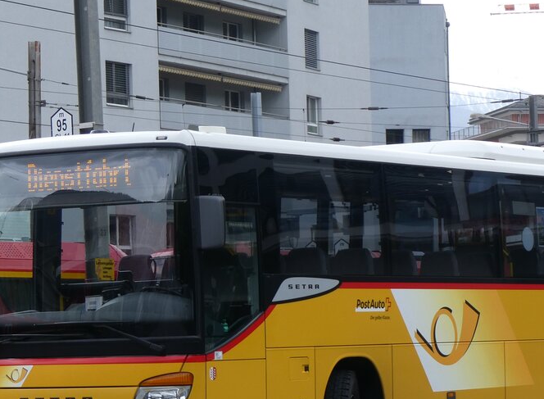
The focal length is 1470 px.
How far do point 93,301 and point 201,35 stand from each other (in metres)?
43.7

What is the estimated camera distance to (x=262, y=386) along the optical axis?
12418mm

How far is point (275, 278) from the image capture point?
1268 centimetres

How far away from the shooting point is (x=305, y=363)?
1288cm

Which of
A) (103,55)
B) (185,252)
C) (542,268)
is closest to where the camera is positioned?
(185,252)

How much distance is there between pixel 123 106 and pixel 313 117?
1123cm

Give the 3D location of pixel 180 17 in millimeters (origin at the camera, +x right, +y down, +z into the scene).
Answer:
(-3456, -6887, 55703)

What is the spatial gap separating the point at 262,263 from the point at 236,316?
22.5 inches

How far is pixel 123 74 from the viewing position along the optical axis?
5202 centimetres

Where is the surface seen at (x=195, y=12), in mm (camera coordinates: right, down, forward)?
(-2937, -7169, 56439)

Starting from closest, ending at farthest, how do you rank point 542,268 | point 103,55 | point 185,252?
point 185,252, point 542,268, point 103,55

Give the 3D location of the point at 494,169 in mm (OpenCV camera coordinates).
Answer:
(2378, -324, 15606)

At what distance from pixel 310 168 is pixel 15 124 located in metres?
35.7

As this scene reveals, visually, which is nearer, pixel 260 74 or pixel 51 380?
pixel 51 380

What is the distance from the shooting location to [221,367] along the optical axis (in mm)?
12079

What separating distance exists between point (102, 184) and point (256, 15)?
46599 mm

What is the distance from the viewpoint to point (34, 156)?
41.5 feet

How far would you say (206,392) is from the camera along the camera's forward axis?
39.1 feet

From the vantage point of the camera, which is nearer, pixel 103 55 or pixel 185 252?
pixel 185 252

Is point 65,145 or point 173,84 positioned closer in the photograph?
point 65,145

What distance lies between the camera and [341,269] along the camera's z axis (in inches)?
528

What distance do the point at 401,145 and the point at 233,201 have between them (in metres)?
3.57

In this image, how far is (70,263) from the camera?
12.1m
